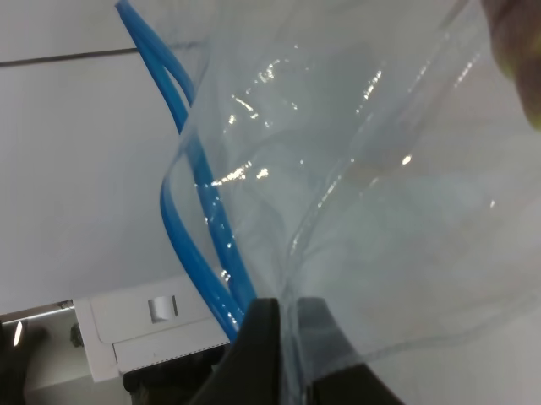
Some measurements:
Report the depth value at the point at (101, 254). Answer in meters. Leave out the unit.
0.90
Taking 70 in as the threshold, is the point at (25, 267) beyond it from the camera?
No.
